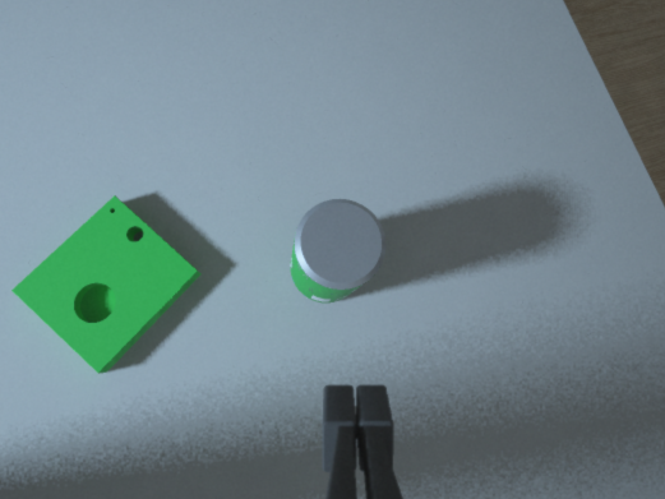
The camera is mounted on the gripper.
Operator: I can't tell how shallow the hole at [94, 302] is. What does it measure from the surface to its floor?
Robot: 0.015 m
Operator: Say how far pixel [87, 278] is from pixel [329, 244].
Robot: 0.220 m
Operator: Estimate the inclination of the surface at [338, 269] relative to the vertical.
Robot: 90 deg
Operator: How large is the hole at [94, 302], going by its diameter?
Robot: 0.033 m
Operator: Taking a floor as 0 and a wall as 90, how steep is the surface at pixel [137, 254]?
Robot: 0 deg
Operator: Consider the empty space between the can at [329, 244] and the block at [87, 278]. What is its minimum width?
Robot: 0.080 m
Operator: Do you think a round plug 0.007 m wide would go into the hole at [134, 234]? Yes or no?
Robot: yes
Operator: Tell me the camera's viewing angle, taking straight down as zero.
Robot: 12 deg
